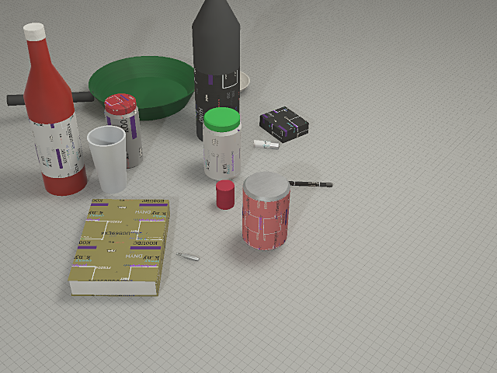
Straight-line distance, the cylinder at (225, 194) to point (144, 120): 34 centimetres.
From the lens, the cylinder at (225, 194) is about 105 centimetres away.
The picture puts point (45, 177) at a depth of 108 centimetres.
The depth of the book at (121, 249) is 94 centimetres.
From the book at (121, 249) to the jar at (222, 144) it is 26 centimetres.
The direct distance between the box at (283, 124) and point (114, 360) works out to 61 centimetres.
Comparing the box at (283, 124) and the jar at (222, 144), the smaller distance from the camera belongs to the jar.
